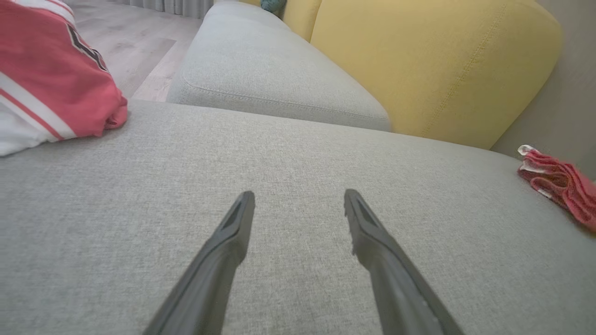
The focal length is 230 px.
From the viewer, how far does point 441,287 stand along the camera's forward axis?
16.0cm

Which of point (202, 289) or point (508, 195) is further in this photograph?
point (508, 195)

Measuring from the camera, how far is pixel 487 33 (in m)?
0.465

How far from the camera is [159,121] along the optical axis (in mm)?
245

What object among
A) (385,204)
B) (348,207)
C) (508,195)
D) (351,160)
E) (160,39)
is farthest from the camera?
(160,39)

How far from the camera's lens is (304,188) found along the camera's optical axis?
20.6 centimetres

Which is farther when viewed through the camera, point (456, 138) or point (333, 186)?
point (456, 138)

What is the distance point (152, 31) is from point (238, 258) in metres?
2.577

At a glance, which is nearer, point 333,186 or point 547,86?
point 333,186

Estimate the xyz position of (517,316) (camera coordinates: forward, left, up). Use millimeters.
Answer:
(158, -163, -103)

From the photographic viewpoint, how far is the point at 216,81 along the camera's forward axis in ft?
1.527

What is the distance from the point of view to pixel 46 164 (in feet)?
0.525

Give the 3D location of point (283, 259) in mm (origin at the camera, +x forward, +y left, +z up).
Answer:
(147, 9, -53)

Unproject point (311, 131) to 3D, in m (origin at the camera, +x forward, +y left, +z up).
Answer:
(0.313, -0.019, 0.064)

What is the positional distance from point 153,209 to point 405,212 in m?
0.208

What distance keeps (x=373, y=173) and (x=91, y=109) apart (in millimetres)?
276

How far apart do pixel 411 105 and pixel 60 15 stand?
68.1cm

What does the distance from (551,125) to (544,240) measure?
555 mm

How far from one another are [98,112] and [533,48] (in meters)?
0.798

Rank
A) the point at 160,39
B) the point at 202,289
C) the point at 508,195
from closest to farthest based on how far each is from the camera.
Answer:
the point at 202,289, the point at 508,195, the point at 160,39

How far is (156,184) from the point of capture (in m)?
0.170

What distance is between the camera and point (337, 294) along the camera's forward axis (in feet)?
0.454

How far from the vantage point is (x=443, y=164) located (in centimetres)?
32.7
